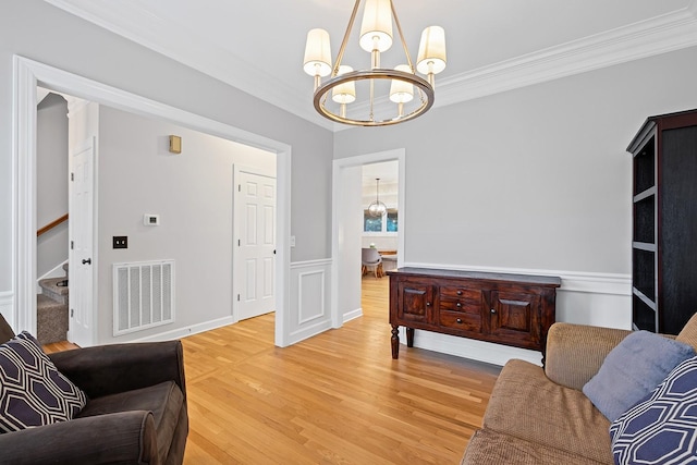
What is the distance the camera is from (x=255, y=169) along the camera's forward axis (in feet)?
14.2

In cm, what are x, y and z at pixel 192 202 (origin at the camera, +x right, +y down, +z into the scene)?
(-178, -35, 365)

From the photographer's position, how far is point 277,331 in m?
3.30

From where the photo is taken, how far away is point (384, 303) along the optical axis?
5305 mm

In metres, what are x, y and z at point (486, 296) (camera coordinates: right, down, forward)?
(1.06, 0.49, 2.46)

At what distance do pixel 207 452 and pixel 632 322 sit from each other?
114 inches

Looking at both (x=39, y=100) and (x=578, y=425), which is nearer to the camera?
(x=578, y=425)

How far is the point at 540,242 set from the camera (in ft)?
8.70

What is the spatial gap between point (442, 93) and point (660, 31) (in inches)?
59.3

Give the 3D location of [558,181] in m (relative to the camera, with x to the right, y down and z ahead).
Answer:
(1.69, -0.41, 2.58)

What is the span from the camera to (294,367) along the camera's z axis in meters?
2.76

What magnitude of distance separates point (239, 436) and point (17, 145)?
1934 mm

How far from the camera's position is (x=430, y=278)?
8.84 ft

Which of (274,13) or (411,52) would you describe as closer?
(274,13)

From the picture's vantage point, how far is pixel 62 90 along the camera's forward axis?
182 cm

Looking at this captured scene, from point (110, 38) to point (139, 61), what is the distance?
0.59 feet

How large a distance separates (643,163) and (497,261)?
120 centimetres

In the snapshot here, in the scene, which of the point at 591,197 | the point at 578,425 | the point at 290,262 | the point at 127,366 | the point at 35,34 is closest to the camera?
the point at 578,425

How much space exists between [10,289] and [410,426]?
2278mm

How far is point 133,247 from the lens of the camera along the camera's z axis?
3141 mm

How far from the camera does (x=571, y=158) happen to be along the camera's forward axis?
253cm

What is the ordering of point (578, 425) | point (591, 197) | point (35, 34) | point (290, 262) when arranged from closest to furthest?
point (578, 425) < point (35, 34) < point (591, 197) < point (290, 262)

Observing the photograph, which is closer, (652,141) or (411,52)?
(652,141)
